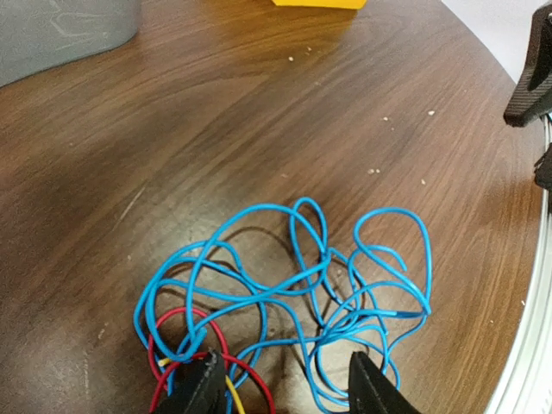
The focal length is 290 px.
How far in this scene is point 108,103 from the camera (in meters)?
0.121

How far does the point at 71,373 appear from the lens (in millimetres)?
82

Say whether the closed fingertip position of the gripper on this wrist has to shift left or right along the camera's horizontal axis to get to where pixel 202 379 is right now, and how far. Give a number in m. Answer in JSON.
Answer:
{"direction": "left", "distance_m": 0.024}

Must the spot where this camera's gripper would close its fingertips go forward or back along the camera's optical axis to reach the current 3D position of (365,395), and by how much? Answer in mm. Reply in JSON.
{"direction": "back", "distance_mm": 22}

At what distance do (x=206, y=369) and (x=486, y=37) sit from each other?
660 mm

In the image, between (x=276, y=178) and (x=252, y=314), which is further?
(x=276, y=178)

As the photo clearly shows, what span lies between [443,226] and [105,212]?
0.192 meters

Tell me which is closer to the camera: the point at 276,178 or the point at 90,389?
the point at 90,389

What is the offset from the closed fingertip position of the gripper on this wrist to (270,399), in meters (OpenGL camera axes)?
(-0.006, -0.022, -0.009)

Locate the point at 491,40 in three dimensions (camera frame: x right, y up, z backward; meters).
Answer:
(0.406, 0.343, -0.394)

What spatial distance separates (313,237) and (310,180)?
0.030 metres

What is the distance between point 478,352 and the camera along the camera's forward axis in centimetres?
15.1

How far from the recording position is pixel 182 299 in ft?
0.355

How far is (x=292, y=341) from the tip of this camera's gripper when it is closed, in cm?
2.3

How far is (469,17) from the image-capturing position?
39.7 cm

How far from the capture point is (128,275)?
0.339 ft

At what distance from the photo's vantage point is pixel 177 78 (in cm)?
13.8

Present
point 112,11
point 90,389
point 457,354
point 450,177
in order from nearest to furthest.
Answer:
point 90,389, point 112,11, point 457,354, point 450,177

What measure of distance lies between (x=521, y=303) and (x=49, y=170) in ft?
1.104

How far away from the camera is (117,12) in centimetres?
10.8

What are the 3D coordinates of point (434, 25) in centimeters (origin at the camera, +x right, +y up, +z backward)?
(20.4, 25.7, -29.7)

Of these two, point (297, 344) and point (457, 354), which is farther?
point (457, 354)

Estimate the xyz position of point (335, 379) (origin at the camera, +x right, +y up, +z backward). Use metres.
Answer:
(0.024, -0.075, -0.118)

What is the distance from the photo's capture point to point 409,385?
128 millimetres

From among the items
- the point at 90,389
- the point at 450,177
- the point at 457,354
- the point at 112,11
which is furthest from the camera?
the point at 450,177

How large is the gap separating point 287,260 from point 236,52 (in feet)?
0.421

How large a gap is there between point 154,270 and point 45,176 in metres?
0.069
